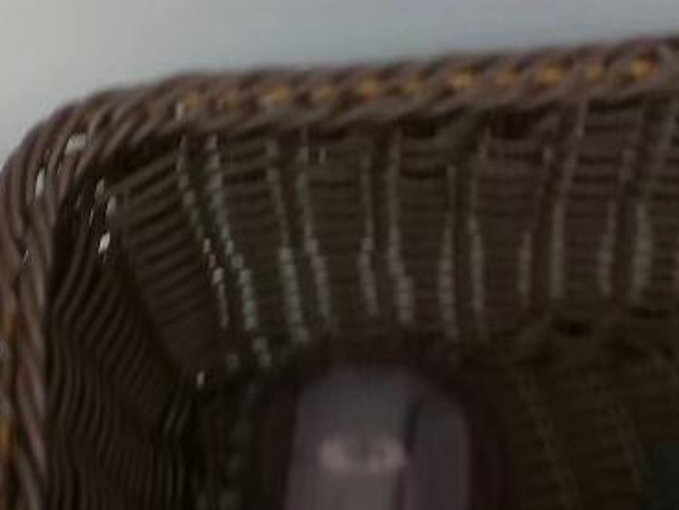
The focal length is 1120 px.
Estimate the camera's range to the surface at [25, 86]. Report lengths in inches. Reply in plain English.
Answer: The camera sees the surface at [25, 86] at a depth of 12.4 in.
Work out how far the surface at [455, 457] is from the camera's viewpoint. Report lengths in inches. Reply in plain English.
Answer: The scene depth at the surface at [455, 457] is 11.4 in.
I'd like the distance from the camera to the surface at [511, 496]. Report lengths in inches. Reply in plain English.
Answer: In camera coordinates, the surface at [511, 496] has a depth of 12.0 in.
